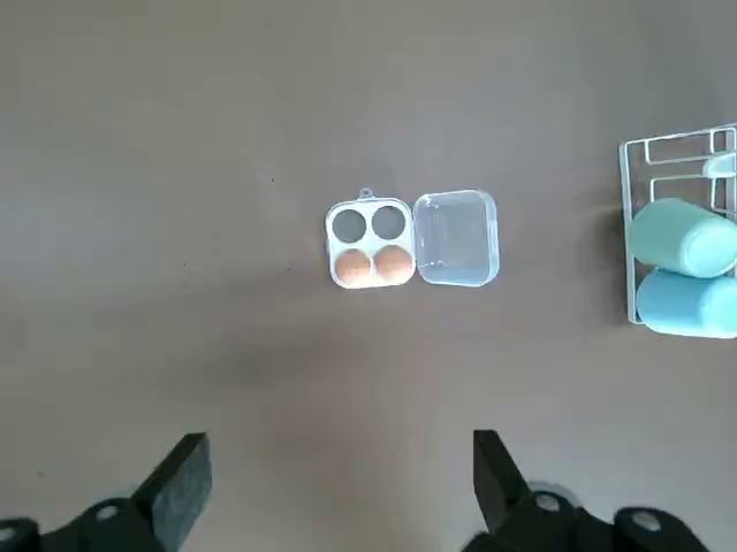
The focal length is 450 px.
- tool-frame planar TCP move to the raised lid at (456, 239) (meters; use signs: + is right and up): 0.11, 0.06
- forward distance from fingertips along the gripper's axis to the raised lid at (456, 239) (meters): 0.37
